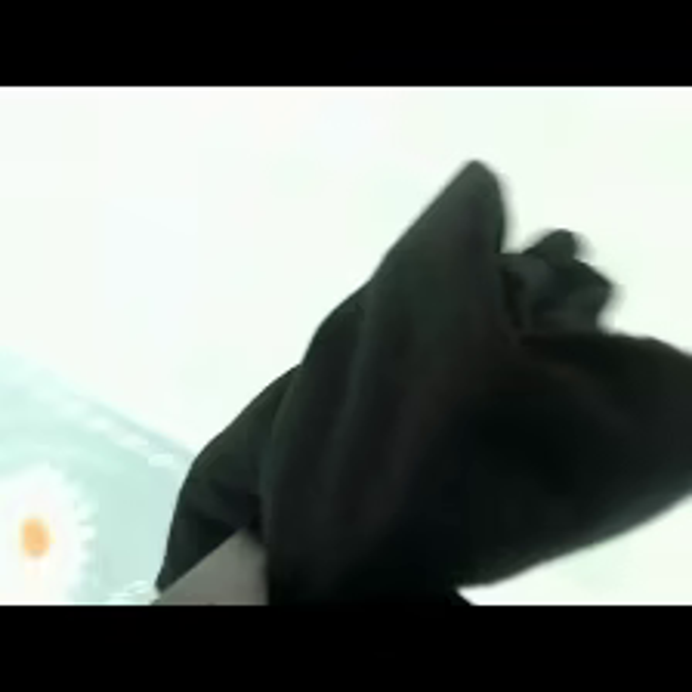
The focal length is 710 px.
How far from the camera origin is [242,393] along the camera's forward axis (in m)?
0.533

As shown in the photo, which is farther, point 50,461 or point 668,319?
point 50,461

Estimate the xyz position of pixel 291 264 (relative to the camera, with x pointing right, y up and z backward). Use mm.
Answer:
(-6, 88, -519)

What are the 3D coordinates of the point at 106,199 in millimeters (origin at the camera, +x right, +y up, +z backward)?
(-164, 157, -599)

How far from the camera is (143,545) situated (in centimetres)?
56.9

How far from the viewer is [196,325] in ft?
1.816

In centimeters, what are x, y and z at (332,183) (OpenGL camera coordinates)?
(2.3, 14.4, -50.6)

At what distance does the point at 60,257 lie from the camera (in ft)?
2.030

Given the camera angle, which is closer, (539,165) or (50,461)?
(539,165)

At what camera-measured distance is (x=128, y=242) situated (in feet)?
1.924

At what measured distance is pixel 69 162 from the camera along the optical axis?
0.621m

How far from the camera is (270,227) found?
1.733 feet

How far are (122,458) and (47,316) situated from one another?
0.486 feet

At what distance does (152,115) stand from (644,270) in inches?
15.53

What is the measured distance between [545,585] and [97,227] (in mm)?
445

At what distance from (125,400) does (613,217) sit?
15.07 inches

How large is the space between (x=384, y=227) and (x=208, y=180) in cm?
15.5

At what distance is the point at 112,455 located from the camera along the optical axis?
58.5 centimetres

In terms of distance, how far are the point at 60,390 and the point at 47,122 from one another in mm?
242

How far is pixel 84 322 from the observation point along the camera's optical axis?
60.4 cm
